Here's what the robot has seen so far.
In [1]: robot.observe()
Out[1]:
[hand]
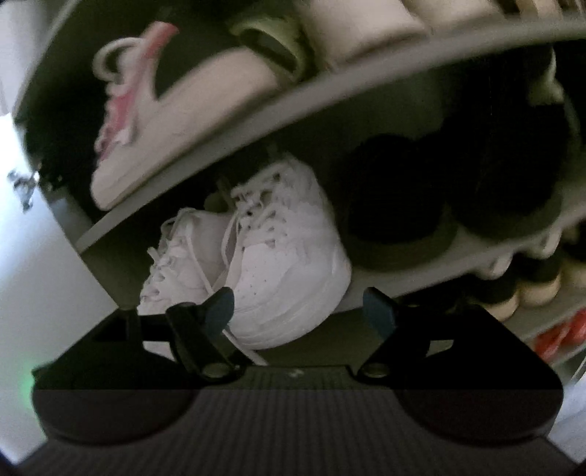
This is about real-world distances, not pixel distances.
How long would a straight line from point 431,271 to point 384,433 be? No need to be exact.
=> about 8 in
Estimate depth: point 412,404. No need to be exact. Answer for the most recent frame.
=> about 2 in
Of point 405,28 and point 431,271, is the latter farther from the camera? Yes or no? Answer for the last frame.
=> yes
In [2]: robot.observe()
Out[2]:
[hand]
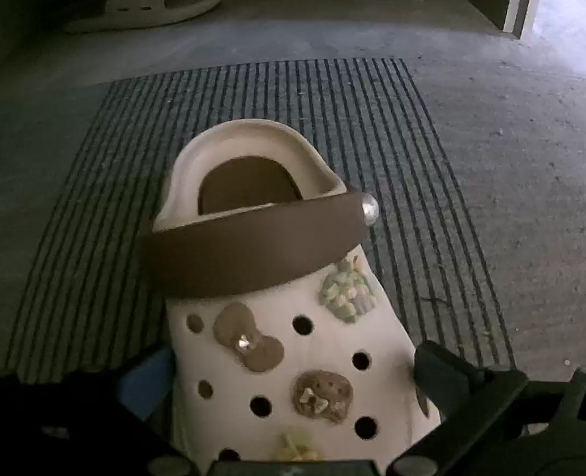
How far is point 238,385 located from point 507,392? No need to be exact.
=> about 3 in
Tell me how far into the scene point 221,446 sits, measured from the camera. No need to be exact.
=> about 4 in
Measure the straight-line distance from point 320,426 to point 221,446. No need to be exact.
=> about 1 in
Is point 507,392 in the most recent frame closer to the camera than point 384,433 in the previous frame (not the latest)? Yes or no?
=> no
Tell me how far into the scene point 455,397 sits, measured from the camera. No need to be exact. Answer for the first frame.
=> about 2 in
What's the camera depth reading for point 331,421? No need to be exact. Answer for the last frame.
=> about 4 in
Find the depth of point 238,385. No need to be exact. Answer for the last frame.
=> about 5 in
